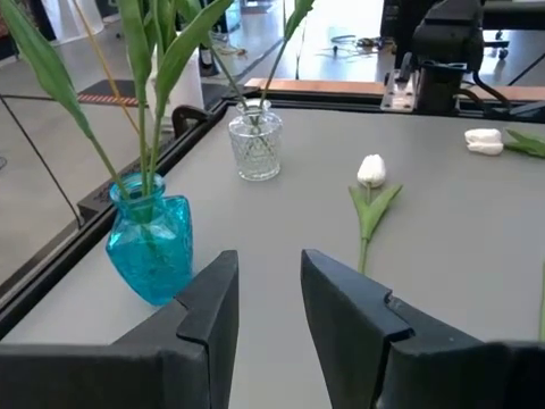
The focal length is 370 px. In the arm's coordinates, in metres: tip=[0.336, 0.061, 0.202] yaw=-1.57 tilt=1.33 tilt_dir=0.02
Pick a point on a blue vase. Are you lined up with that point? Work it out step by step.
Blue vase: pixel (151, 234)
Spot straight below the gripper: below the picture
Error right in the picture ≈ -0.089 m
Error up in the picture ≈ 0.159 m
Picture right, in the arm's axes = (cos(yaw), sin(yaw)) = (cos(-1.57), sin(-1.57)) = (0.001, -1.000)
Picture up, in the arm's axes = (-sin(yaw), cos(yaw)) = (1.000, 0.001)
Move = error right * picture right + error up * picture up = -0.089 * (0.001, -1.000) + 0.159 * (1.000, 0.001) = (0.159, 0.089) m
New position = tip + move = (0.336, 0.061) + (0.159, 0.089) = (0.495, 0.150) m
Distance to move = sqrt(0.159^2 + 0.089^2) = 0.182 m
Lined up (within 0.02 m)? 0.182 >= 0.02, so no
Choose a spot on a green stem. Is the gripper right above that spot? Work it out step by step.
Green stem: pixel (544, 333)
Spot straight below the gripper: below the picture
Error right in the picture ≈ 0.219 m
Error up in the picture ≈ 0.104 m
Picture right, in the arm's axes = (cos(yaw), sin(yaw)) = (cos(-1.57), sin(-1.57)) = (0.001, -1.000)
Picture up, in the arm's axes = (-sin(yaw), cos(yaw)) = (1.000, 0.001)
Move = error right * picture right + error up * picture up = 0.219 * (0.001, -1.000) + 0.104 * (1.000, 0.001) = (0.104, -0.219) m
New position = tip + move = (0.336, 0.061) + (0.104, -0.219) = (0.440, -0.158) m
Distance to move = sqrt(0.104^2 + (-0.219)^2) = 0.242 m
Lined up (within 0.02 m)? 0.242 >= 0.02, so no
